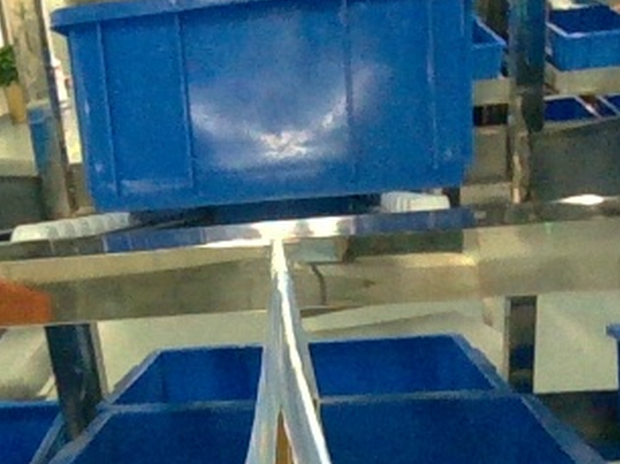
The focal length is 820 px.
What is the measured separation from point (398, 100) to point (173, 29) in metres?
0.19

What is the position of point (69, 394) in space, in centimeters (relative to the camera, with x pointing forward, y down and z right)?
(117.0, 23.9, -35.4)

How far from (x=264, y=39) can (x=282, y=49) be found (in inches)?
0.66

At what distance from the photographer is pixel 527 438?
80.4 cm

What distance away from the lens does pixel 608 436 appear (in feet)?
3.94

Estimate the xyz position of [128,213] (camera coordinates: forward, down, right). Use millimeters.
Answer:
(706, -16, -157)

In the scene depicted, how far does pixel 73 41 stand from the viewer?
69.0 cm

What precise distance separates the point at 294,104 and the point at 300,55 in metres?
0.04

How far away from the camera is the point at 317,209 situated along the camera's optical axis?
73.3cm

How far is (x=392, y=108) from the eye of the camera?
2.260ft

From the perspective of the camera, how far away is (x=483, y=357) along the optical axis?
1076 millimetres

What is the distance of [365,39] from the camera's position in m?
0.68

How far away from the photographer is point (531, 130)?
3.652 feet

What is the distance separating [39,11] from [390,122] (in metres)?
0.58

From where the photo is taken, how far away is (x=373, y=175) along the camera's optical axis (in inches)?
27.40

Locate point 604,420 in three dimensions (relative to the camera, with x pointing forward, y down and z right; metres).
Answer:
(1.199, 0.276, 0.430)
